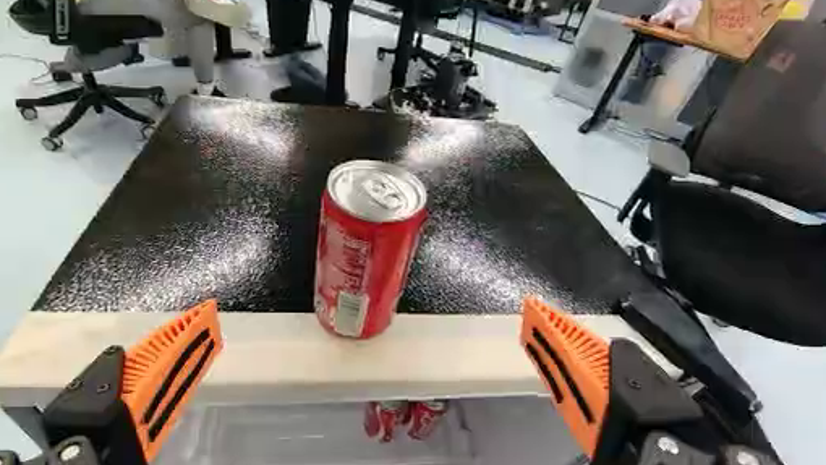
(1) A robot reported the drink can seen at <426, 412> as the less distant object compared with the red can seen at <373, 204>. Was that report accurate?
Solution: no
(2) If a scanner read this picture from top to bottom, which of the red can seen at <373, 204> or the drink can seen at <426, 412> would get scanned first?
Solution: the red can
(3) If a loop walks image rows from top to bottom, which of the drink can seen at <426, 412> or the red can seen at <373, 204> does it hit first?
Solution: the red can
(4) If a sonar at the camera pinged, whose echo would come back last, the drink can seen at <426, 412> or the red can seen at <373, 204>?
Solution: the drink can
